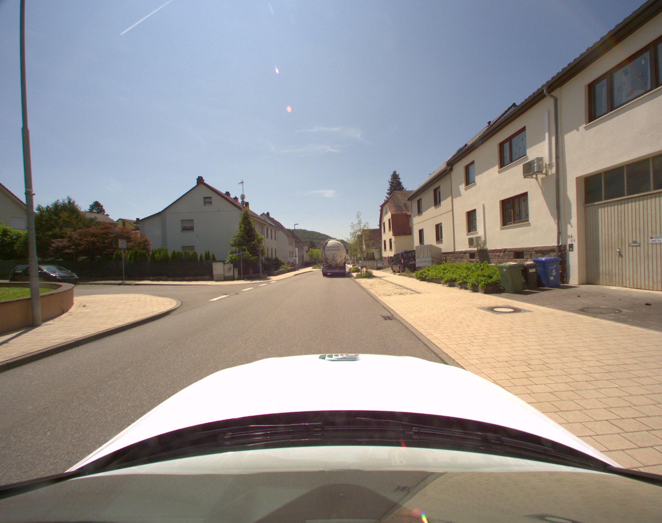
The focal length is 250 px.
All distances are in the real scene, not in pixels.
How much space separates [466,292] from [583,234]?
4.30 meters

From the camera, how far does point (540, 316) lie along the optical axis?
5.62 m

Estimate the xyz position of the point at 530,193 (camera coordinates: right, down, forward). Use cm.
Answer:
(826, -278, 1050)

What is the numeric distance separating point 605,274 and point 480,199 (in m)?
7.07

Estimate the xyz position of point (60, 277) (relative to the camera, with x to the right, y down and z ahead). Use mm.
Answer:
(-18398, 1144, 16566)

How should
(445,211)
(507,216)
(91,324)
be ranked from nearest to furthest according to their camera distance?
1. (91,324)
2. (507,216)
3. (445,211)

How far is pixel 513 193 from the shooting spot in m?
11.5

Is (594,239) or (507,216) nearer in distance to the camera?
(594,239)

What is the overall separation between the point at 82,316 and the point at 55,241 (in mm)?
20108

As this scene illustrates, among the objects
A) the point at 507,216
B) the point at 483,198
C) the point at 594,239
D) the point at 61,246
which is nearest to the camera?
the point at 594,239

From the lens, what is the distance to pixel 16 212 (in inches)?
1189

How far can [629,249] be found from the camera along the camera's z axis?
7.38m

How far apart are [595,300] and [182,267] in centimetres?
2327

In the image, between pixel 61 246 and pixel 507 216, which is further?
pixel 61 246

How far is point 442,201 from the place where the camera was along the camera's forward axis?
18.4 m

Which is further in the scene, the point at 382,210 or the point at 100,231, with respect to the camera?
the point at 382,210

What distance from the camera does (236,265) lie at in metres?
21.9

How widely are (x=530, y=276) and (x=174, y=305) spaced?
12852 millimetres

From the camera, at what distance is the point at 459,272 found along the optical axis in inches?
475

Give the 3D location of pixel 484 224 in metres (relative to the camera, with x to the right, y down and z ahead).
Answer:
(8.21, -1.94, 13.70)

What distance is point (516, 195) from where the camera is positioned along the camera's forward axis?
11.4m

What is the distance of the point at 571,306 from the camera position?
20.7 feet

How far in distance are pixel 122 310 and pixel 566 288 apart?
1439 cm
